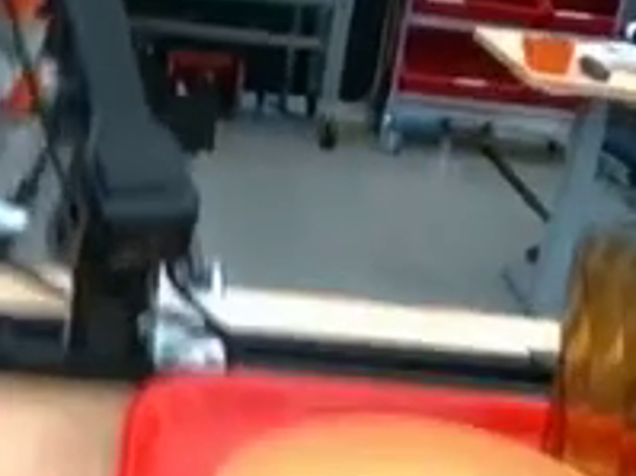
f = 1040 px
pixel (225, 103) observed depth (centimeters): 441.4
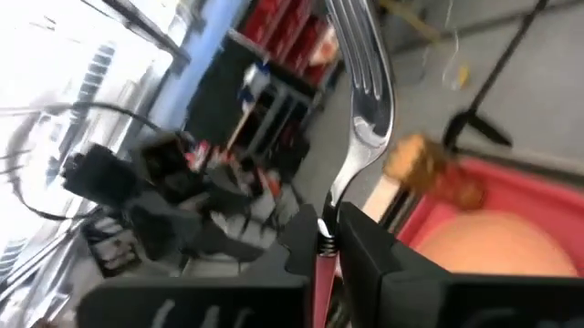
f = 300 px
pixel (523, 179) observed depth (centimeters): 41.4
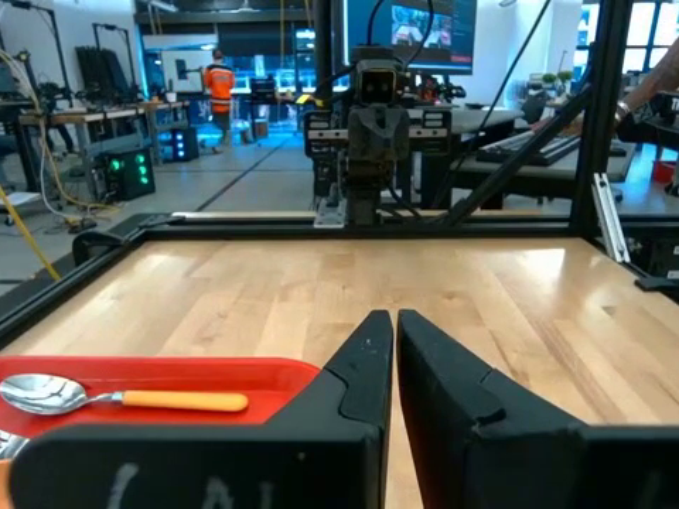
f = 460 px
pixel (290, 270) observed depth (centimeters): 63.6
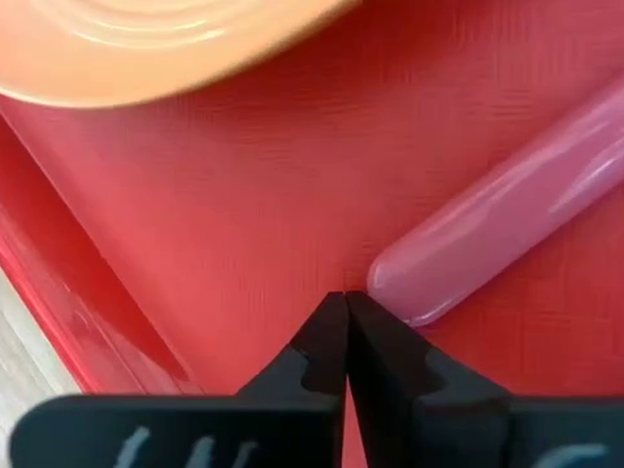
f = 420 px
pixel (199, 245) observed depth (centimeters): 12.8
